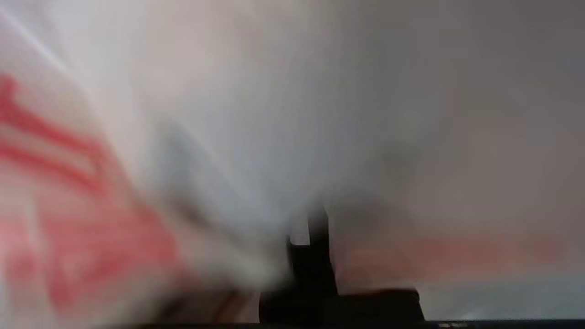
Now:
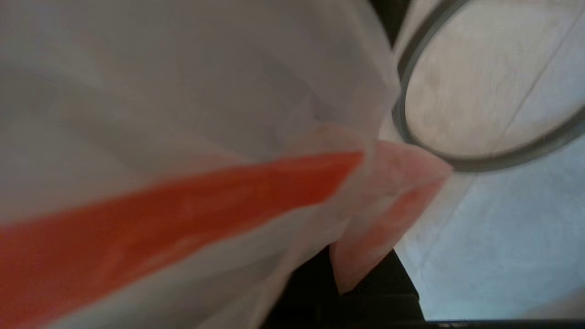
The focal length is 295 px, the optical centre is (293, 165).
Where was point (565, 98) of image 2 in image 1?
out of view
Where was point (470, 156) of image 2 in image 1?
out of view
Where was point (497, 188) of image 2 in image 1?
out of view
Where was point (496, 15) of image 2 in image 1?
out of view
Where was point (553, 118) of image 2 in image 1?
out of view
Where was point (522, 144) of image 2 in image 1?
out of view
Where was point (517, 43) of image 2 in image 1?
out of view
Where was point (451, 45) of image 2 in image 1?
out of view
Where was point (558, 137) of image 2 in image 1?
out of view
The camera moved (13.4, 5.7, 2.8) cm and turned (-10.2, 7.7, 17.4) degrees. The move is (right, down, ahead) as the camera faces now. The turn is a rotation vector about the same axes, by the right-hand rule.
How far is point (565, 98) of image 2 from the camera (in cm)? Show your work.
Same point in image 1: out of view, so can't triangulate
Depth by eye ≈ 33.9 cm
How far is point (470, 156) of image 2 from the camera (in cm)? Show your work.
Same point in image 1: out of view, so can't triangulate
Depth by eye ≈ 40.0 cm
